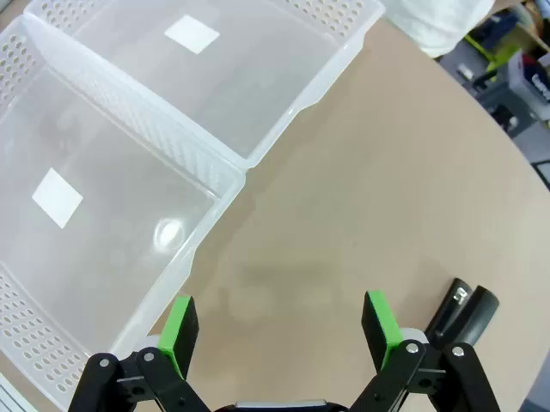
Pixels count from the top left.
From this vantage point, how far off is the black stapler near (473, 305)?
A. 0.44 m B. 0.23 m C. 0.12 m
B. 0.23 m
distance from camera to the point at (111, 300)?
A. 0.11 m B. 0.23 m C. 0.16 m
B. 0.23 m
What's the distance to the point at (506, 124) from the camera position?
A. 1.19 m B. 2.07 m
A. 1.19 m
How far back is the point at (524, 87) relative to the point at (72, 205), as seen by the camera?
A. 1.13 m B. 0.73 m
B. 0.73 m
Ranking the point at (357, 102) and the point at (125, 271) by distance from the camera, which comes out farther?
A. the point at (125, 271) B. the point at (357, 102)
B. the point at (357, 102)
For this image, determine the depth of the point at (271, 20).
A. 0.29 m B. 0.53 m
A. 0.29 m
Distance from the black stapler near (473, 305) to the point at (524, 87)?
A. 5.47 m B. 11.13 m C. 1.32 m D. 2.69 m
C. 1.32 m
